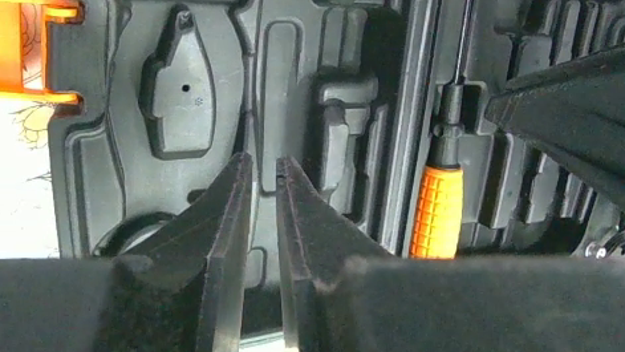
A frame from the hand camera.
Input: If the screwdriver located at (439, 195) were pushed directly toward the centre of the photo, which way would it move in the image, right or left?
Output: left
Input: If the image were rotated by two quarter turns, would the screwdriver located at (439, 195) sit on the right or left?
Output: left
